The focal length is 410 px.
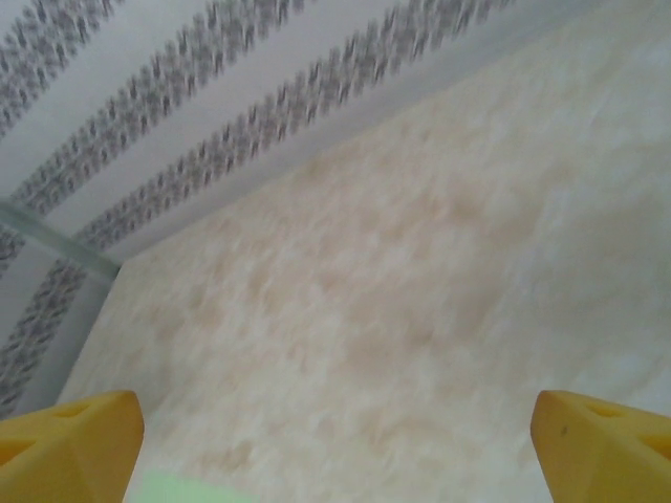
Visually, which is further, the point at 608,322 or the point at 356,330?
the point at 356,330

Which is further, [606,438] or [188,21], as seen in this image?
[188,21]

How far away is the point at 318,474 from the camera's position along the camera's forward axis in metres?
0.337

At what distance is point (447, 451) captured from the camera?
0.936ft

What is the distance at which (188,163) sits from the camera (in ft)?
2.325

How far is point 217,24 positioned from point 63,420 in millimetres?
566

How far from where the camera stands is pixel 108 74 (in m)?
0.590

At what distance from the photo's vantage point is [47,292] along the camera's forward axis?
2.777 ft

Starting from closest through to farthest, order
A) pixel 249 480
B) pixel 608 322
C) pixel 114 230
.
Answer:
pixel 608 322
pixel 249 480
pixel 114 230

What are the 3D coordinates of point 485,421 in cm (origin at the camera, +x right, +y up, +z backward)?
(10.3, -11.4, -28.1)

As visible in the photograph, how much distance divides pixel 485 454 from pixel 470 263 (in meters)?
0.153

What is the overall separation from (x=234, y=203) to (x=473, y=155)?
1.442 ft

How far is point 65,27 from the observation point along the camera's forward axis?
0.542 meters

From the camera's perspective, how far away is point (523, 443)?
0.851 feet

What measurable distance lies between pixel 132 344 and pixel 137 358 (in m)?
0.048

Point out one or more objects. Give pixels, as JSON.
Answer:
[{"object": "paper", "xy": [184, 489]}]

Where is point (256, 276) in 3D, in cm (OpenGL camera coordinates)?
(-10.7, -2.7, -55.5)

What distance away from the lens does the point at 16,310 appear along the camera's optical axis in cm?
79.2
